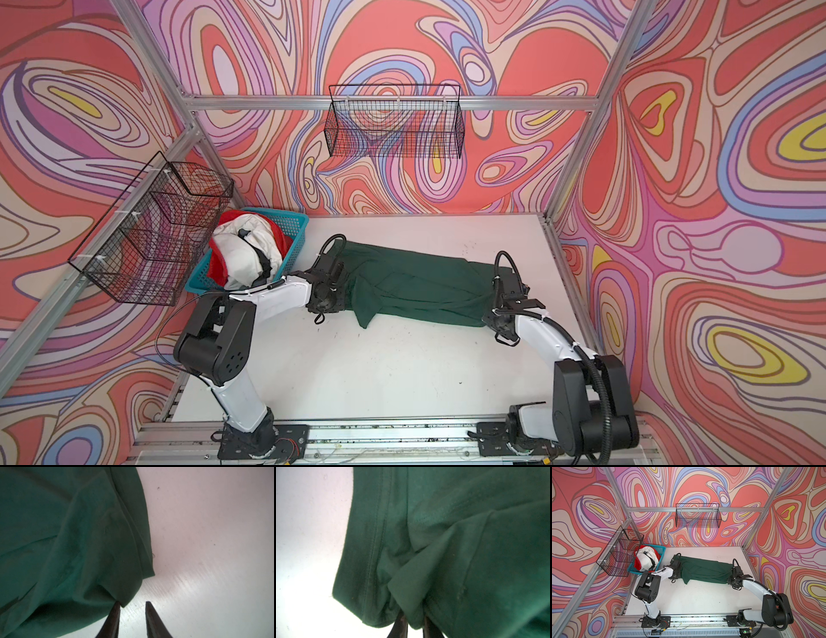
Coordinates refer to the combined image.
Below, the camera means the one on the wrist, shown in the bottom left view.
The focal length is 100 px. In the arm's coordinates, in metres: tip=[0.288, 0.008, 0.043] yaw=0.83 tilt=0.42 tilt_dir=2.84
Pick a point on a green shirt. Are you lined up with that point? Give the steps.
Green shirt: pixel (74, 541)
Where the gripper would land: (133, 597)
Error right in the image ≈ -0.067 m
Error up in the image ≈ 0.061 m
Image right, in the arm's axes = (cos(yaw), sin(yaw)) = (cos(0.83), sin(0.83)) = (0.675, 0.738)
Image up, in the arm's axes = (-sin(yaw), cos(yaw)) = (-0.738, 0.675)
Move = error right × image right + error up × image up = -0.067 × (0.675, 0.738) + 0.061 × (-0.738, 0.675) = (-0.090, -0.008) m
Target = tip + move = (0.288, 0.008) + (-0.090, -0.008) = (0.198, 0.000) m
Distance to move = √((-0.090)² + (-0.008)²) = 0.090 m
Lined up (within 0.02 m)? 0.090 ≥ 0.02, so no
